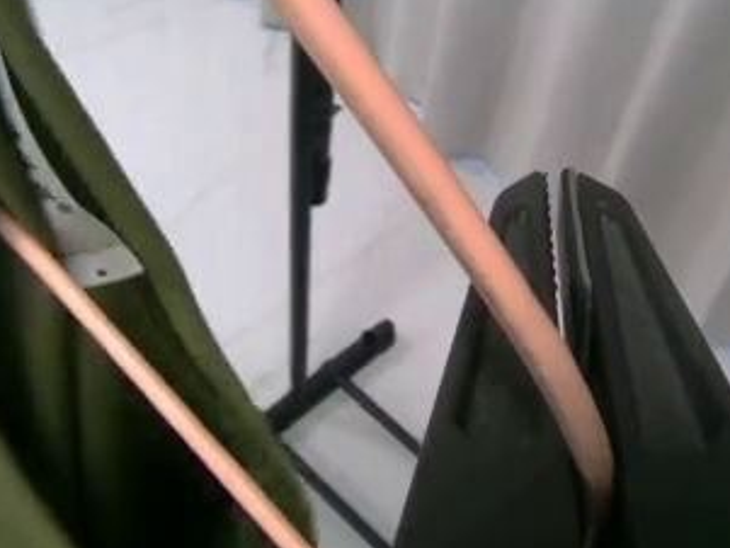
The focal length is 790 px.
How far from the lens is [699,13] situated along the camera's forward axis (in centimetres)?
100.5

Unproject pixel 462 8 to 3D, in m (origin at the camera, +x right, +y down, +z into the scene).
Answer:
(0.166, -0.456, 1.304)

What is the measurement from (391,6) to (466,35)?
0.736ft

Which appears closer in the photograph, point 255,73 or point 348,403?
point 348,403

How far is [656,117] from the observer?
1.150 meters

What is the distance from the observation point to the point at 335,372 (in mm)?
1243

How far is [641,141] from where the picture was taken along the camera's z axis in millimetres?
1193

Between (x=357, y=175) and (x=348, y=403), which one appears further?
(x=357, y=175)

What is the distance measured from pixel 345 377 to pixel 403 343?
0.119 m

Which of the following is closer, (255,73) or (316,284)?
(316,284)

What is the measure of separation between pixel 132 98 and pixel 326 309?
2.152ft

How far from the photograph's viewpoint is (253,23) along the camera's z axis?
1827 millimetres

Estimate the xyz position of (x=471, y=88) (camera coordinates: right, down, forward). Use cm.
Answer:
(20.1, -34.9, 143.5)

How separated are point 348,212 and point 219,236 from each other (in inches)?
9.18

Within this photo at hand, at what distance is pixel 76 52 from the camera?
1.724 metres

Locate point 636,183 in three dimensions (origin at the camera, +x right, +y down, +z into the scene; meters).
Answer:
(0.452, -0.152, 1.248)

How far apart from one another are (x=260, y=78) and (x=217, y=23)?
22.3cm

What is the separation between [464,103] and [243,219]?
0.461 meters

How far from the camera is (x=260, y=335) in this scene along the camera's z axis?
131.5cm

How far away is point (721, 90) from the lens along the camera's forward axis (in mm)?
1090

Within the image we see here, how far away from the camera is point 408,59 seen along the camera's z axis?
1.547 metres
